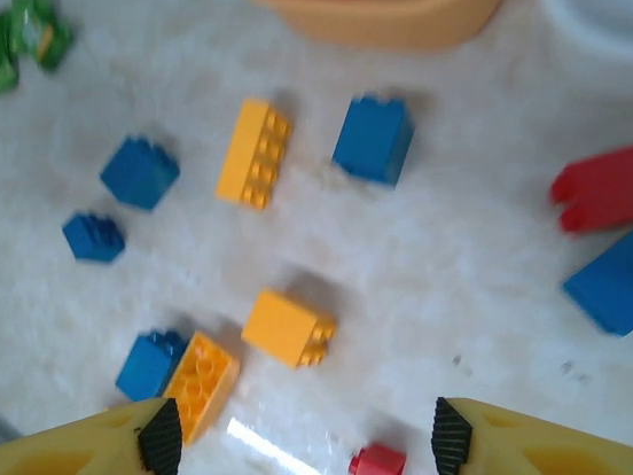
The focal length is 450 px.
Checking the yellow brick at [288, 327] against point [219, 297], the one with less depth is the yellow brick at [288, 327].
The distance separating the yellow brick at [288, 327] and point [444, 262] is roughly 0.095 m.
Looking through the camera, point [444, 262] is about 0.255 m away.
